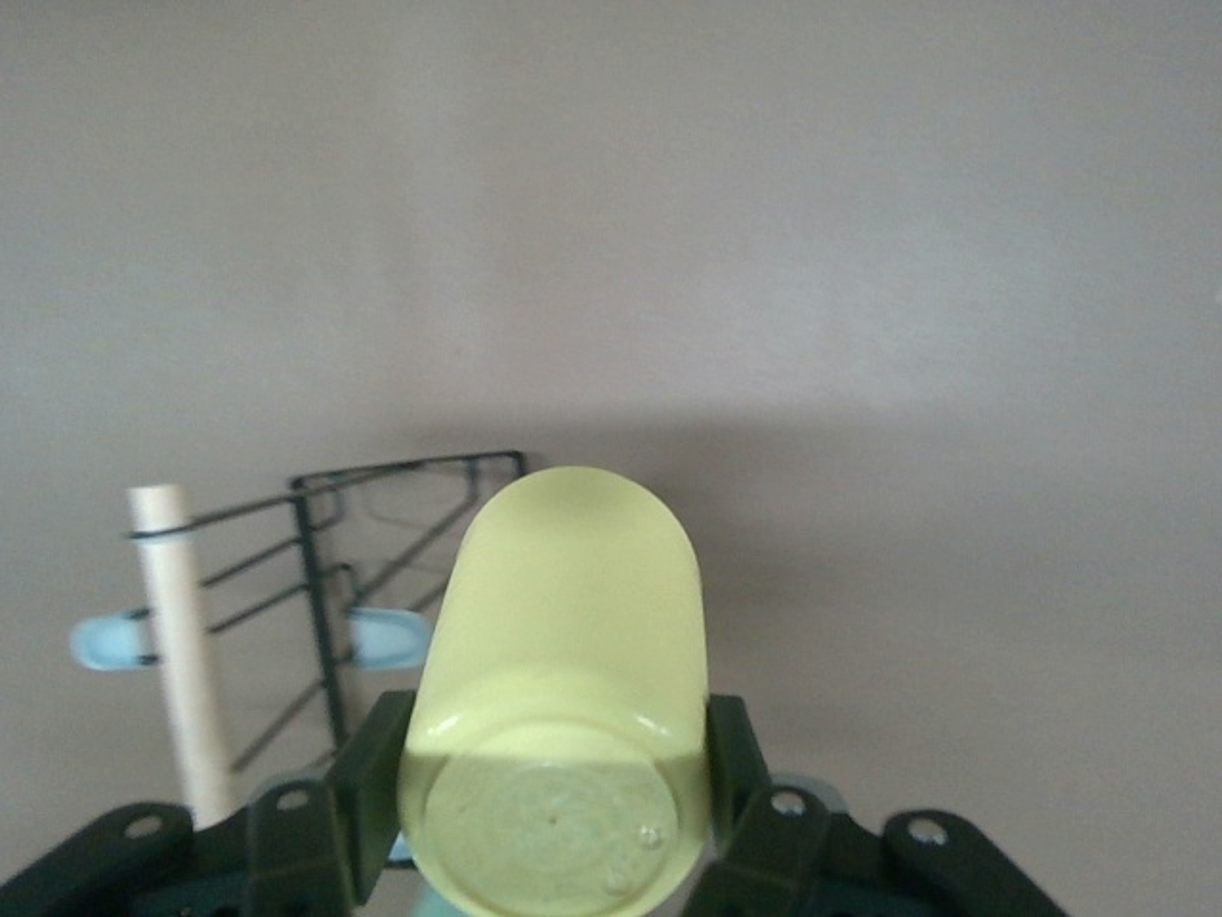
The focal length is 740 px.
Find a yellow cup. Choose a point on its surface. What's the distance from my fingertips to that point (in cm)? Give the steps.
Where the fingertips would meet: at (567, 730), depth ≈ 16.4 cm
Yellow cup: at (554, 778), depth ≈ 12.6 cm
Forward = object depth - fingertip depth = 12.6 - 16.4 = -3.8 cm
Right of the fingertips ≈ 0.0 cm
Down from the fingertips ≈ -0.6 cm
Distance = sqrt(forward^2 + right^2 + down^2) = sqrt((-3.8)^2 + 0.0^2 + (-0.6)^2) = 3.8 cm
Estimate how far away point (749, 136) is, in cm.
34.5
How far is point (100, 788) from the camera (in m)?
0.46
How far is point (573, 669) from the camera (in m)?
0.13
